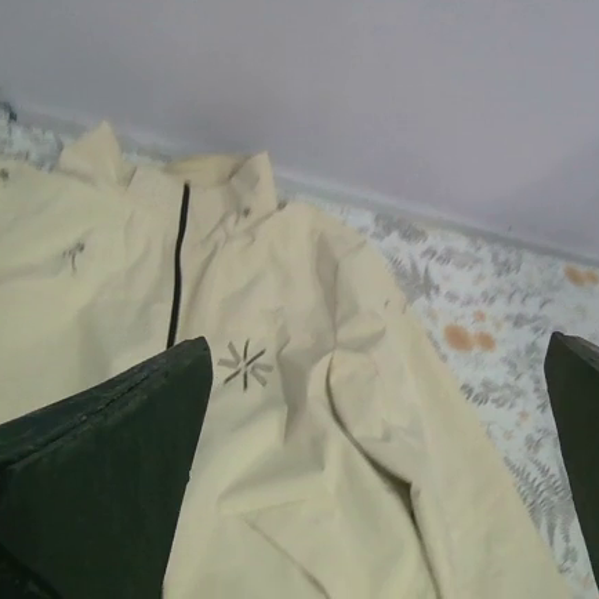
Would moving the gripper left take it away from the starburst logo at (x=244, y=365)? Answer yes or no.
No.

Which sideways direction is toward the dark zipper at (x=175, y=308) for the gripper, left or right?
Left.

